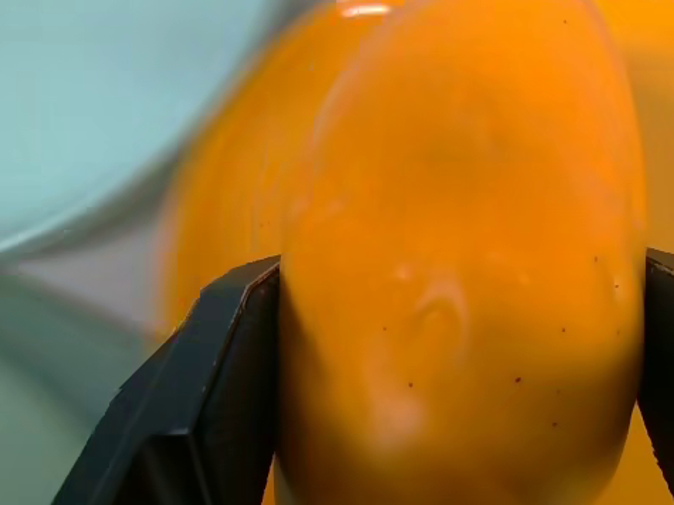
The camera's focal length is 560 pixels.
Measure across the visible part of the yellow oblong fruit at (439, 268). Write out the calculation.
Actual size ≈ 5.2 cm
Opposite edges: (282, 265), (644, 273)
Size in the image = √((644 - 282)² + (273 - 265)²) = 362 px
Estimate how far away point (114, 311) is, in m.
0.160
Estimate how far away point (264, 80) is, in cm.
16.6
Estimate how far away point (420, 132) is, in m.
0.077
